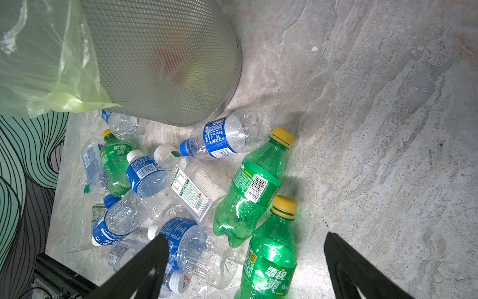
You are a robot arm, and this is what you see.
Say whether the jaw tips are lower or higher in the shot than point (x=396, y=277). higher
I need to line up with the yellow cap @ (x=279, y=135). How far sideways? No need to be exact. right 2 inches
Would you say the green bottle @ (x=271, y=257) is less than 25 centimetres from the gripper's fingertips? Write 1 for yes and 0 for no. 1
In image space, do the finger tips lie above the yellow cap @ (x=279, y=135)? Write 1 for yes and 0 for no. 0
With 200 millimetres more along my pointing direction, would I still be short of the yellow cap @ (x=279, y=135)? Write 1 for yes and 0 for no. 0
